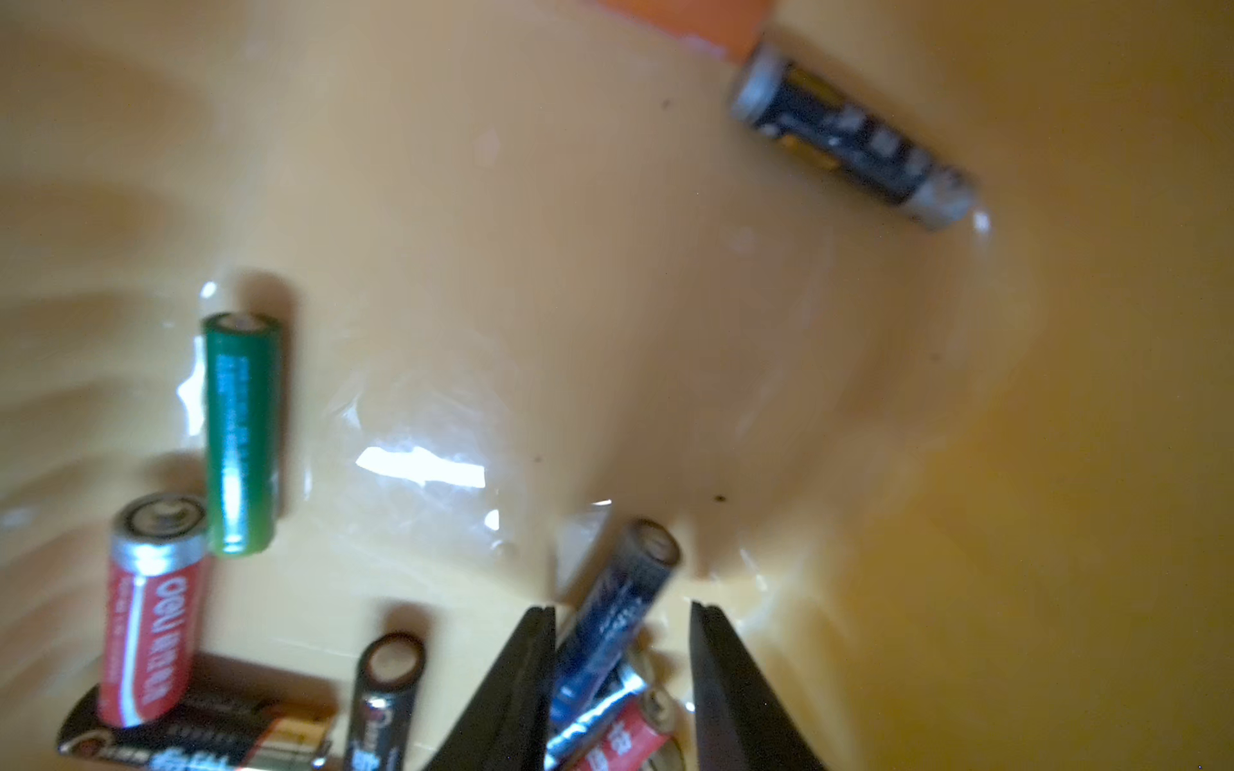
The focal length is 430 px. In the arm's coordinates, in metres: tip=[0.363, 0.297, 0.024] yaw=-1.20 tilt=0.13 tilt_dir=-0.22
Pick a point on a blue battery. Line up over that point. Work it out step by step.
Blue battery: at (636, 574)
Going straight down, the gripper lands at: (618, 629)
Offset right in the image ≈ 0.003 m
Offset up in the image ≈ 0.017 m
Image right, in the arm's axes = (cos(yaw), sin(yaw)) = (cos(-1.20), sin(-1.20)) = (0.362, -0.932)
Image up, in the arm's axes = (-sin(yaw), cos(yaw)) = (0.932, 0.362)
Move = offset right × image right + offset up × image up = 0.003 × (0.362, -0.932) + 0.017 × (0.932, 0.362) = (0.017, 0.003) m
Target = tip + move = (0.363, 0.297) + (0.017, 0.003) = (0.380, 0.300) m
Length of the move = √(0.017² + 0.003²) = 0.017 m
Lined up to begin with (within 0.02 m)? 0.017 < 0.02, so yes
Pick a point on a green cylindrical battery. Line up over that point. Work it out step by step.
Green cylindrical battery: at (241, 335)
Going straight down, the gripper lands at: (618, 629)
Offset right in the image ≈ -0.059 m
Offset up in the image ≈ 0.064 m
Image right, in the arm's axes = (cos(yaw), sin(yaw)) = (cos(-1.20), sin(-1.20)) = (0.362, -0.932)
Image up, in the arm's axes = (-sin(yaw), cos(yaw)) = (0.932, 0.362)
Move = offset right × image right + offset up × image up = -0.059 × (0.362, -0.932) + 0.064 × (0.932, 0.362) = (0.038, 0.078) m
Target = tip + move = (0.363, 0.297) + (0.038, 0.078) = (0.401, 0.375) m
Length of the move = √(0.038² + 0.078²) = 0.087 m
Lined up to begin with (within 0.02 m)? 0.087 ≥ 0.02, so no
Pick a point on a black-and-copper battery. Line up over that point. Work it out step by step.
Black-and-copper battery: at (794, 108)
Going straight down, the gripper lands at: (618, 629)
Offset right in the image ≈ 0.025 m
Offset up in the image ≈ 0.094 m
Image right, in the arm's axes = (cos(yaw), sin(yaw)) = (cos(-1.20), sin(-1.20)) = (0.362, -0.932)
Image up, in the arm's axes = (-sin(yaw), cos(yaw)) = (0.932, 0.362)
Move = offset right × image right + offset up × image up = 0.025 × (0.362, -0.932) + 0.094 × (0.932, 0.362) = (0.097, 0.011) m
Target = tip + move = (0.363, 0.297) + (0.097, 0.011) = (0.460, 0.308) m
Length of the move = √(0.097² + 0.011²) = 0.098 m
Lined up to begin with (within 0.02 m)? 0.098 ≥ 0.02, so no
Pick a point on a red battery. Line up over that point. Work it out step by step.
Red battery: at (156, 579)
Going straight down, the gripper lands at: (618, 629)
Offset right in the image ≈ -0.083 m
Offset up in the image ≈ 0.023 m
Image right, in the arm's axes = (cos(yaw), sin(yaw)) = (cos(-1.20), sin(-1.20)) = (0.362, -0.932)
Image up, in the arm's axes = (-sin(yaw), cos(yaw)) = (0.932, 0.362)
Move = offset right × image right + offset up × image up = -0.083 × (0.362, -0.932) + 0.023 × (0.932, 0.362) = (-0.009, 0.086) m
Target = tip + move = (0.363, 0.297) + (-0.009, 0.086) = (0.354, 0.383) m
Length of the move = √((-0.009)² + 0.086²) = 0.086 m
Lined up to begin with (within 0.02 m)? 0.086 ≥ 0.02, so no
